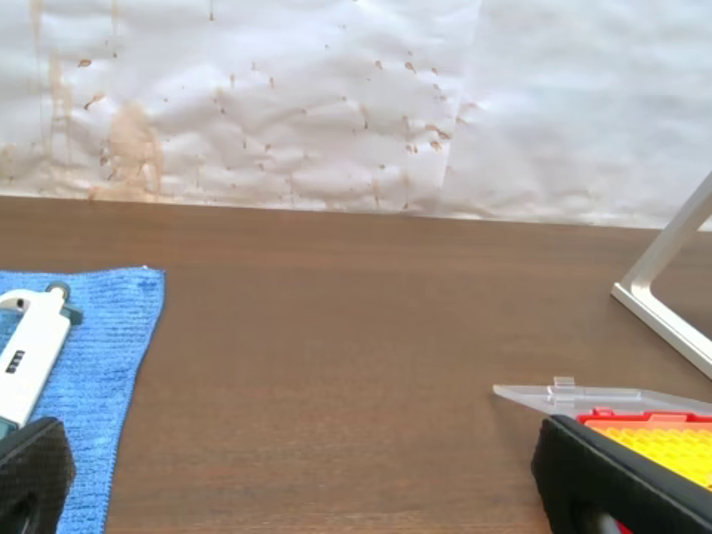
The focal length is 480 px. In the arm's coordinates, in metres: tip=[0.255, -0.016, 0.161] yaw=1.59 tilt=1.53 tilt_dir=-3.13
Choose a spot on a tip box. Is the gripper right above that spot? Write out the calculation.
Tip box: at (687, 445)
Where the gripper would land: below the picture
Gap right in the picture: about 0.219 m
Gap up in the picture: about 0.125 m
Picture right, in the arm's axes = (cos(yaw), sin(yaw)) = (cos(1.59), sin(1.59)) = (-0.019, 1.000)
Picture up, in the arm's axes = (-sin(yaw), cos(yaw)) = (-1.000, -0.019)
Move = gap right * picture right + gap up * picture up = 0.219 * (-0.019, 1.000) + 0.125 * (-1.000, -0.019) = (-0.129, 0.217) m
New position = tip + move = (0.255, -0.016) + (-0.129, 0.217) = (0.126, 0.201) m
Length of the move = sqrt((-0.129)^2 + 0.217^2) = 0.252 m
Lined up (within 0.02 m)? 0.252 >= 0.02, so no
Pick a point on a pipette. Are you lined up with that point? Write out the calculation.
Pipette: at (20, 371)
Where the gripper would land: below the picture
Gap right in the picture: about -0.159 m
Gap up in the picture: about 0.144 m
Picture right, in the arm's axes = (cos(yaw), sin(yaw)) = (cos(1.59), sin(1.59)) = (-0.019, 1.000)
Picture up, in the arm's axes = (-sin(yaw), cos(yaw)) = (-1.000, -0.019)
Move = gap right * picture right + gap up * picture up = -0.159 * (-0.019, 1.000) + 0.144 * (-1.000, -0.019) = (-0.141, -0.162) m
New position = tip + move = (0.255, -0.016) + (-0.141, -0.162) = (0.114, -0.178) m
Length of the move = sqrt((-0.141)^2 + (-0.162)^2) = 0.215 m
Lined up (within 0.02 m)? 0.215 >= 0.02, so no
